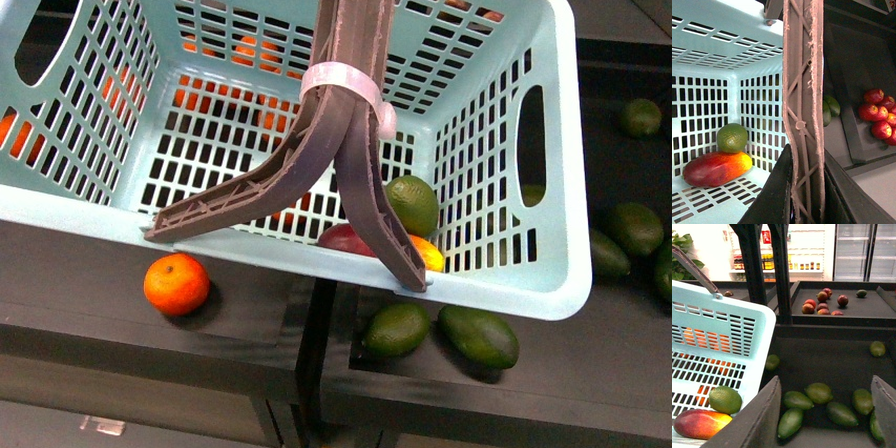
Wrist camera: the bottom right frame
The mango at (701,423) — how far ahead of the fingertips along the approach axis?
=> Estimated 0.158 m.
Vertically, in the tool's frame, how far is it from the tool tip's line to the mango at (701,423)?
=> I'd say 0.262 m down.
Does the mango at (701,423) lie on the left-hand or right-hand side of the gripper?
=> Pretty sure it's left.
